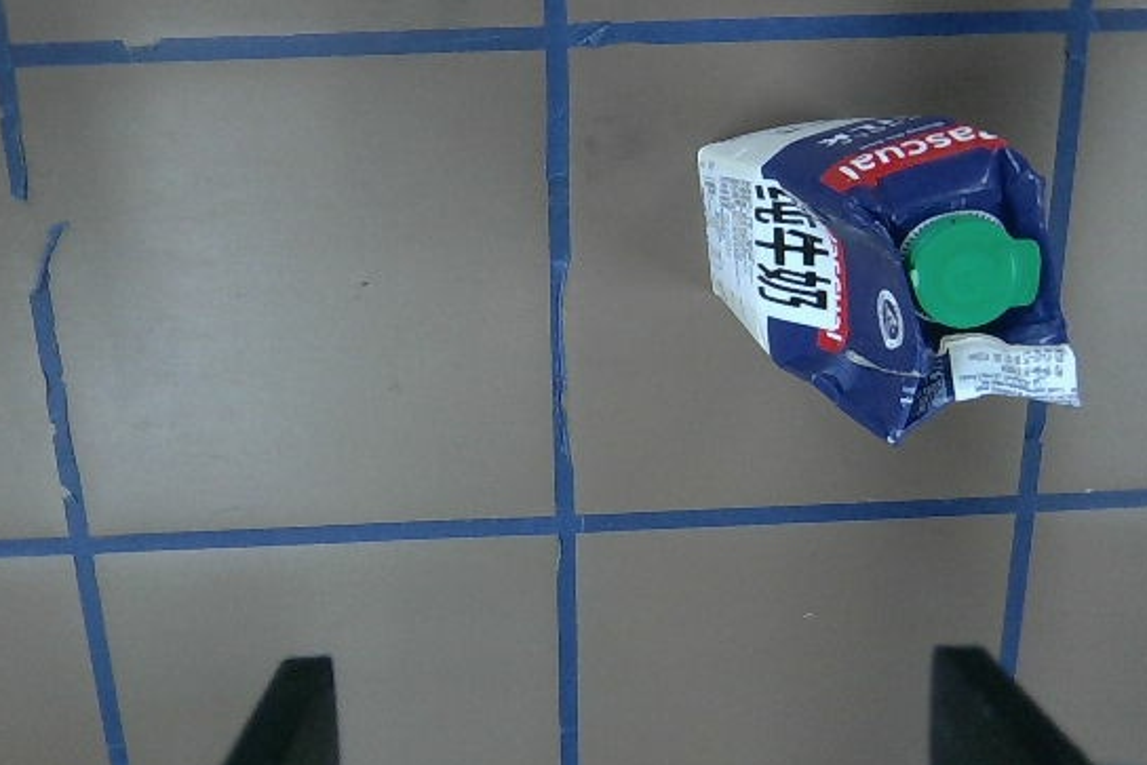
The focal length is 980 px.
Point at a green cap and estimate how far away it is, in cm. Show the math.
Location: (975, 272)
Opposite edges: (913, 288), (1036, 242)
Size in the image = √((1036 − 913)² + (288 − 242)²) = 131 px
Physical size ≈ 3.6 cm
Distance = focal length × physical size ÷ size in the image = 980 × 3.6 ÷ 131 = 26.9 cm
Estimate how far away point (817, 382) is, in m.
0.319
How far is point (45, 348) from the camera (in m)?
0.468
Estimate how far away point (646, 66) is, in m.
0.443
